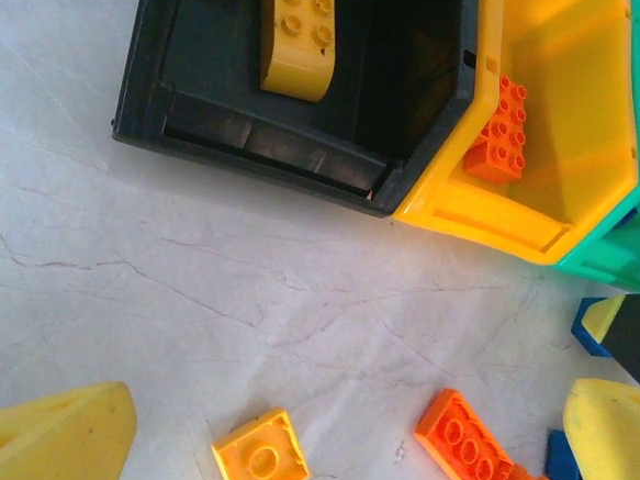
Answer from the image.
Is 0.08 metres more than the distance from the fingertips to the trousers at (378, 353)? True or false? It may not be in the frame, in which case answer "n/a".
n/a
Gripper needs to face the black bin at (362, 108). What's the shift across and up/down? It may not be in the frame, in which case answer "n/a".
It needs 0.009 metres to the right and 0.035 metres up.
